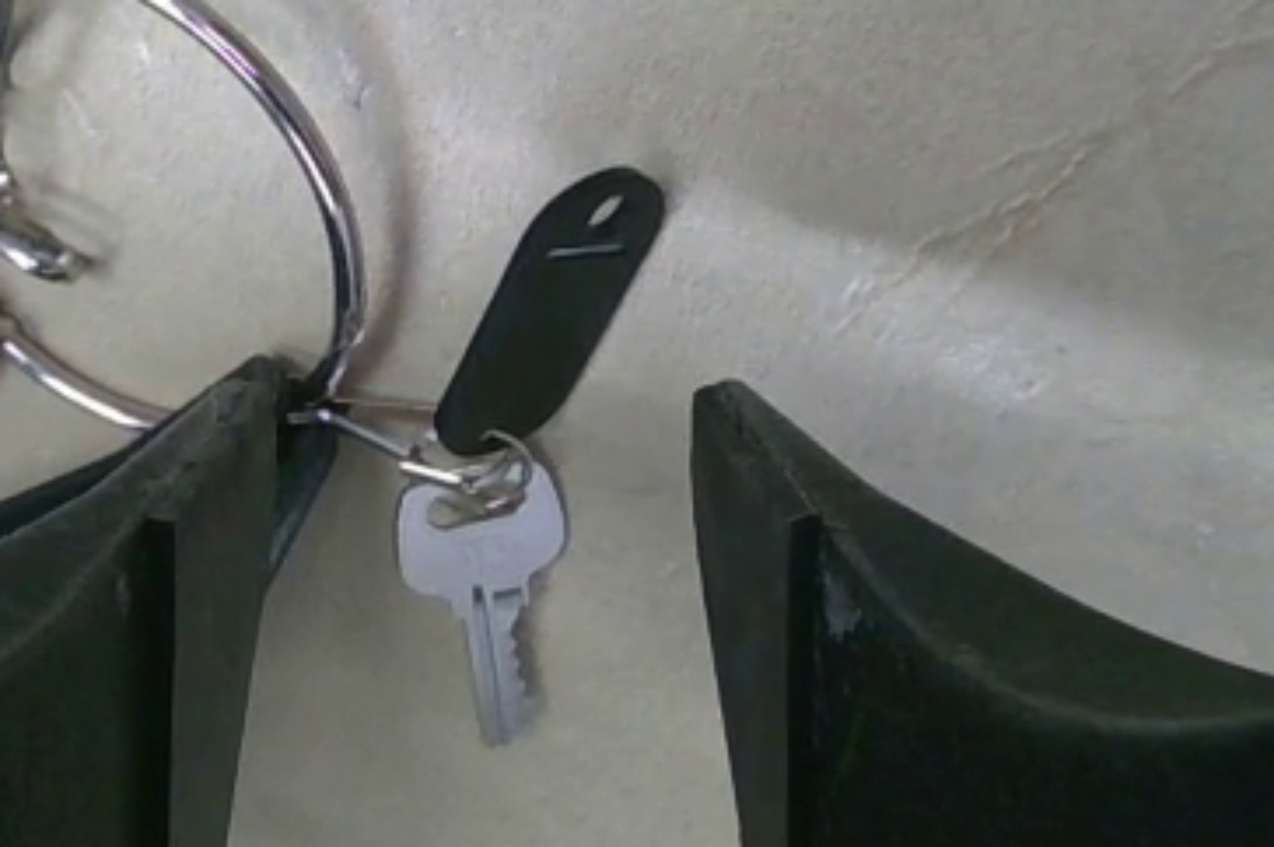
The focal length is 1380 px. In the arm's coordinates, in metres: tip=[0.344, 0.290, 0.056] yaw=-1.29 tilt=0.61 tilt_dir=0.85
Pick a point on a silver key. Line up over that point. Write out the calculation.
Silver key: at (477, 589)
Spot straight below the gripper: (574, 293)
Offset right in the image: about -0.017 m
Offset up in the image: about -0.056 m
Image right, in the arm's axes = (cos(yaw), sin(yaw)) = (cos(-1.29), sin(-1.29)) = (0.277, -0.961)
Image up, in the arm's axes = (-sin(yaw), cos(yaw)) = (0.961, 0.277)
Move = offset right * image right + offset up * image up = -0.017 * (0.277, -0.961) + (-0.056) * (0.961, 0.277) = (-0.059, 0.001) m
Goal = tip + move = (0.344, 0.290) + (-0.059, 0.001) = (0.285, 0.291) m
Distance to move = sqrt((-0.059)^2 + 0.001^2) = 0.059 m
Lined up already (within 0.02 m)? 0.059 >= 0.02, so no
